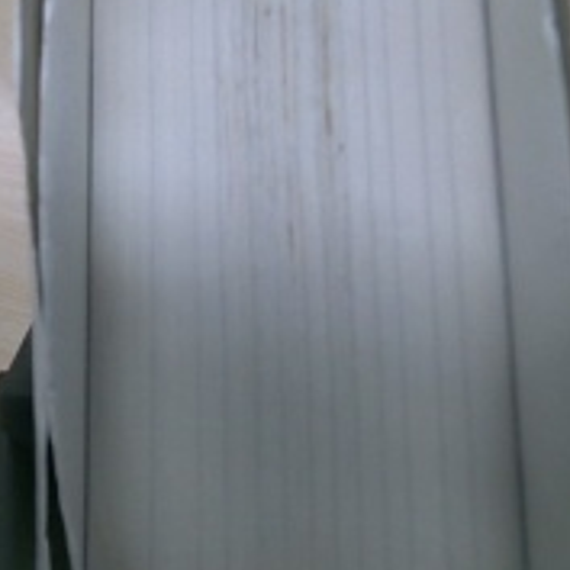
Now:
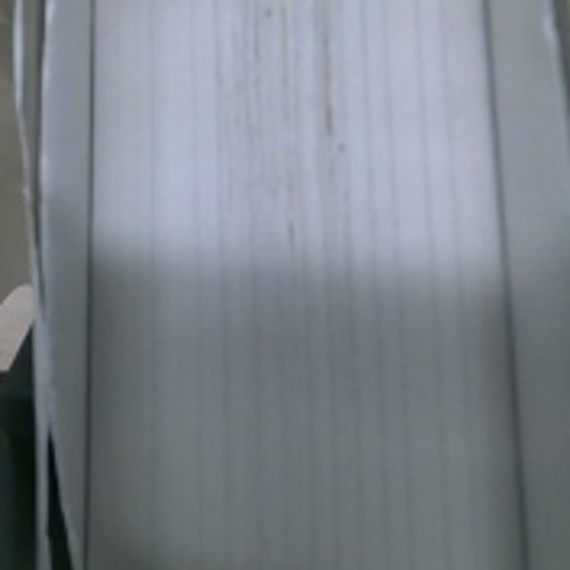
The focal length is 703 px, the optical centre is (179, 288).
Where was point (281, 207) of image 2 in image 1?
moved
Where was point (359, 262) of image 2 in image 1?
moved
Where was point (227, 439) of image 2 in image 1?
moved
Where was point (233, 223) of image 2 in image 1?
moved
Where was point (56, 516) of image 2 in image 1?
on the gripper
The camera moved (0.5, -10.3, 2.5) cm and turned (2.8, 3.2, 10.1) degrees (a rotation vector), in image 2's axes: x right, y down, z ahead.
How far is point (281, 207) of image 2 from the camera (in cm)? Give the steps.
Same point in image 1: it moved, so can't triangulate
Depth ~ 6.9 cm
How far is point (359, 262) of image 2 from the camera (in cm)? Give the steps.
Same point in image 1: it moved, so can't triangulate
Depth ~ 6.8 cm
